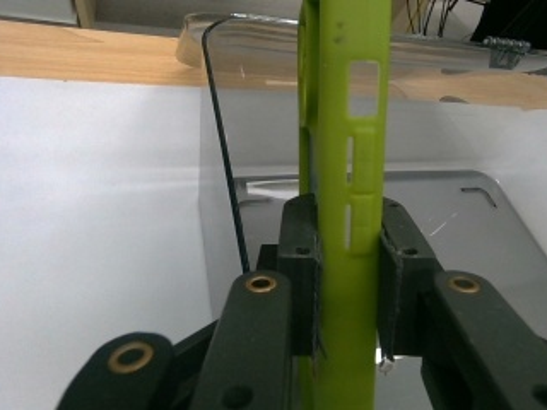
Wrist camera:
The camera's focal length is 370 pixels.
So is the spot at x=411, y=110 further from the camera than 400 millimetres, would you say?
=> Nope.
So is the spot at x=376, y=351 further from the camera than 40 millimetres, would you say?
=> Yep.
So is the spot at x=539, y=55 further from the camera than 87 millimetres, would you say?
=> Yep.
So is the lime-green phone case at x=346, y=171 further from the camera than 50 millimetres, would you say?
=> Yep.
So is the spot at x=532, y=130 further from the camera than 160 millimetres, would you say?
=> Yep.
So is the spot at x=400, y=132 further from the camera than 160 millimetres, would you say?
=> Yep.
